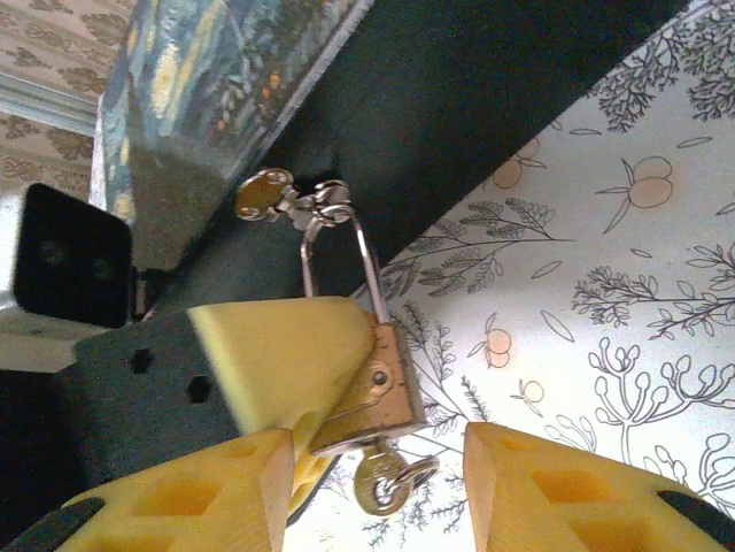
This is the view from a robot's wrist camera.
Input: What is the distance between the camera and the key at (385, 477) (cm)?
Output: about 10.2 cm
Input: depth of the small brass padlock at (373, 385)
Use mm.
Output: about 106 mm
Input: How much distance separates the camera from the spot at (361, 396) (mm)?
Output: about 106 mm
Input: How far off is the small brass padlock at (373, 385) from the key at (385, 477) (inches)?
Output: about 0.8 in
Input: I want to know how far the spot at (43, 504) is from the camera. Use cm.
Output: about 9.7 cm
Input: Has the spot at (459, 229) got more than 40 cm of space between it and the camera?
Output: nope
